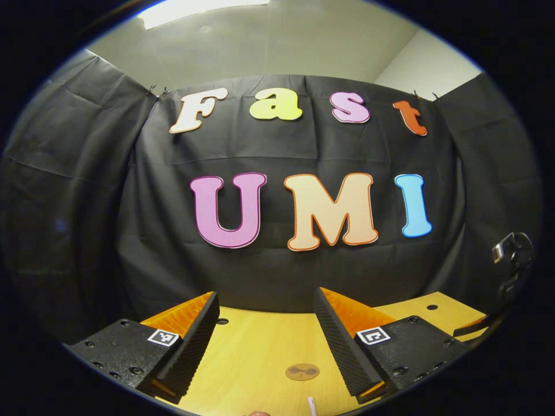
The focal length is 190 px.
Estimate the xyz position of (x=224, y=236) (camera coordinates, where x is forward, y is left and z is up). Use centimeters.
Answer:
(72.4, 21.5, -13.0)

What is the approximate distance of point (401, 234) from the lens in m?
0.680

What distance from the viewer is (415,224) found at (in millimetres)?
677

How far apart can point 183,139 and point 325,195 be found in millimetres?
768

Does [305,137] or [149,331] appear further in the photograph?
[305,137]

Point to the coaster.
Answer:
(303, 371)

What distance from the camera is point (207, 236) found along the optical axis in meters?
0.727

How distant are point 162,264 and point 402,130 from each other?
4.882ft

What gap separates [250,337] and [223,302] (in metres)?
0.255

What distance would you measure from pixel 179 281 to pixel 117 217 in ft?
1.868

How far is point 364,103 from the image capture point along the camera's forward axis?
32.27 inches

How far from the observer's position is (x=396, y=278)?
0.679 m

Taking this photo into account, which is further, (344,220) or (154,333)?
(344,220)

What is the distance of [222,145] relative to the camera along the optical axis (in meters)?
0.803

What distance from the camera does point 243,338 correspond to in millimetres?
510

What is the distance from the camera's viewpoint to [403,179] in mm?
693

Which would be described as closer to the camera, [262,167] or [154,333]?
[154,333]

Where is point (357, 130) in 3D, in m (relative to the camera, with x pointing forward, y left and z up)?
(0.773, -0.396, 0.427)
